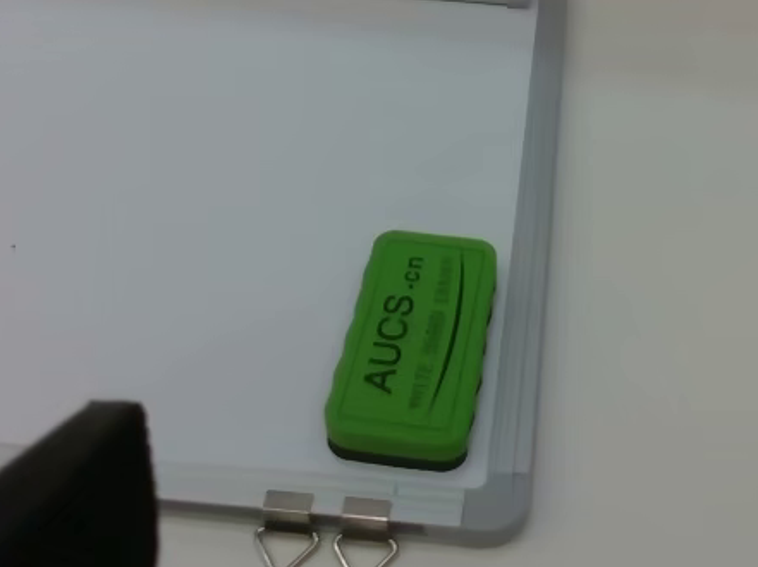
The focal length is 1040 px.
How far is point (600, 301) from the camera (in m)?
0.50
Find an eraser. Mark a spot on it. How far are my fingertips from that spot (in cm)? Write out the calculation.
Where the fingertips would meet: at (505, 441), depth ≈ 12.0 cm
Eraser: at (413, 347), depth ≈ 44.8 cm
Forward = object depth − fingertip depth = 44.8 − 12.0 = 32.8 cm
Right of the fingertips ≈ -3.3 cm
Down from the fingertips ≈ 4.2 cm
Straight-line distance = √(forward² + right² + down²) = √(32.8² + (-3.3)² + 4.2²) = 33.2 cm
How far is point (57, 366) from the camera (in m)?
0.46
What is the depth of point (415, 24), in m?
0.64
